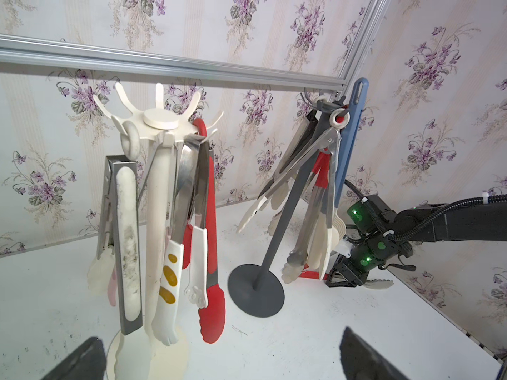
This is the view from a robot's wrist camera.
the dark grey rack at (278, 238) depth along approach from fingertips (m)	0.345
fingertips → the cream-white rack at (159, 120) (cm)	14.6
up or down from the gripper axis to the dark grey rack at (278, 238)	down
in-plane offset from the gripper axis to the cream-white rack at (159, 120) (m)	0.047 left and 0.064 up
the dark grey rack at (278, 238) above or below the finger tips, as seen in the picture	above
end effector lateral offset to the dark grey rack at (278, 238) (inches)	4.3 right
